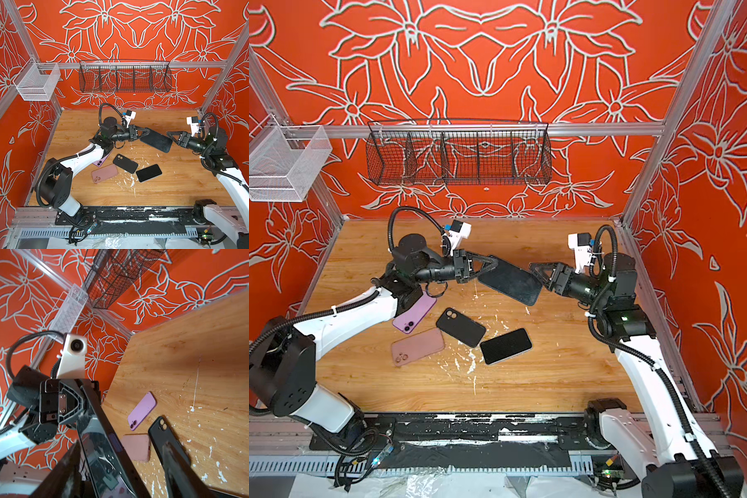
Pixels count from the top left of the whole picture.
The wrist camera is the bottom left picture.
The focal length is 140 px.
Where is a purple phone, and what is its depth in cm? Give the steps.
Pixel: (142, 410)
Opposite edges: (129, 425), (154, 396)
Size in the image = sqrt((154 - 129)**2 + (425 - 396)**2) = 38 px
True size ~ 14.7 cm
Depth = focal length * true size / size in the image = 140 * 14.7 / 38 = 54.2 cm
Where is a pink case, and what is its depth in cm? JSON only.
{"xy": [137, 449], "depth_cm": 46.2}
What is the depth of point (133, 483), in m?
0.094
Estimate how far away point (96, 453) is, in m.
0.133
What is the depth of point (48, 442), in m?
0.748
